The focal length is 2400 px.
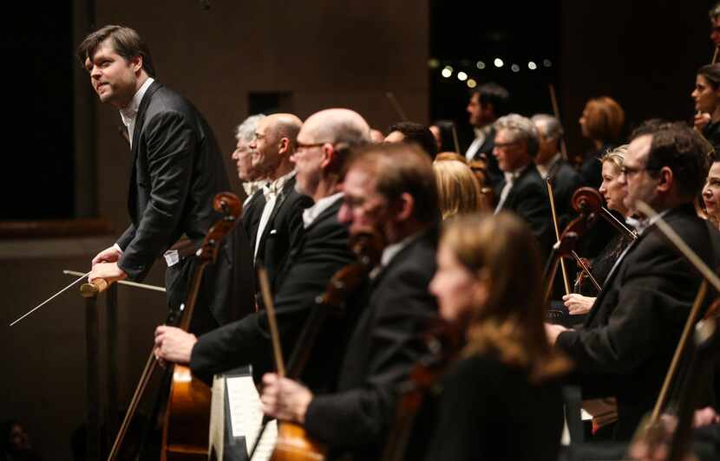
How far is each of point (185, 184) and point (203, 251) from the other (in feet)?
3.44

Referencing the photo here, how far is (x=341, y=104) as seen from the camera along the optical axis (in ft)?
51.9

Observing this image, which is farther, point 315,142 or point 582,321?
point 582,321

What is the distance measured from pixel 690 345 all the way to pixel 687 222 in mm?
384

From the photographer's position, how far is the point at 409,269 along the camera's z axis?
482 centimetres

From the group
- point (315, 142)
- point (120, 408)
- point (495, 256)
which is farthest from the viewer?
point (120, 408)

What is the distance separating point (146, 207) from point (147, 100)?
1.22 feet

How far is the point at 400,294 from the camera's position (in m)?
4.79

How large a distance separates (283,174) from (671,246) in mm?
4227

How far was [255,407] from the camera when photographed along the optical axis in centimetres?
777

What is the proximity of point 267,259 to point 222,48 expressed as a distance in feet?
24.1

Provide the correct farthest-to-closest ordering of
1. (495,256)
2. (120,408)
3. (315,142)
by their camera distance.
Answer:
(120,408) > (315,142) > (495,256)

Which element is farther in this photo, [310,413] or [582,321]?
[582,321]

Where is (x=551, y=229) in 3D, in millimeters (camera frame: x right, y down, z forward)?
(962, -7, 12086)

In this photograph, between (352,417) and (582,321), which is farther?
(582,321)

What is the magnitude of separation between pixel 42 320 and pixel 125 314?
2.33 ft

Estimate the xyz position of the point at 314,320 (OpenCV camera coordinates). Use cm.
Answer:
(-10, 20, 532)

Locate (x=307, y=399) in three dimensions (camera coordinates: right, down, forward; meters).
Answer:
(-0.11, 0.36, 5.14)

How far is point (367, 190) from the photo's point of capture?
16.7ft

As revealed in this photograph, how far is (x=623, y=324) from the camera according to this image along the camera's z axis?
5.89 metres

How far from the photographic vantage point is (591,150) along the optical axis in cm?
1780

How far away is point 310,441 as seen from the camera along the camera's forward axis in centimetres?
538

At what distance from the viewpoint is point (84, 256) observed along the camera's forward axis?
14.2 m
